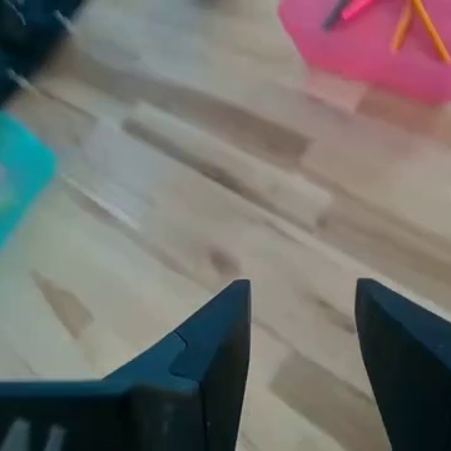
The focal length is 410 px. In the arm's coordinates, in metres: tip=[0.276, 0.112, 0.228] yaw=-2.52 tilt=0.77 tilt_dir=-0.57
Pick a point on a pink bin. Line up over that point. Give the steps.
Pink bin: pixel (346, 50)
Spot straight below the gripper: (384, 347)
Error right in the image ≈ -0.008 m
Error up in the image ≈ 0.272 m
Image right, in the arm's axes = (cos(yaw), sin(yaw)) = (cos(-2.52), sin(-2.52)) = (-0.813, -0.582)
Image up, in the arm's axes = (-sin(yaw), cos(yaw)) = (0.582, -0.813)
Move = error right * image right + error up * image up = -0.008 * (-0.813, -0.582) + 0.272 * (0.582, -0.813) = (0.165, -0.216) m
New position = tip + move = (0.276, 0.112) + (0.165, -0.216) = (0.441, -0.104) m
Distance to move = sqrt(0.165^2 + (-0.216)^2) = 0.272 m
Lined up already (within 0.02 m)? 0.272 >= 0.02, so no
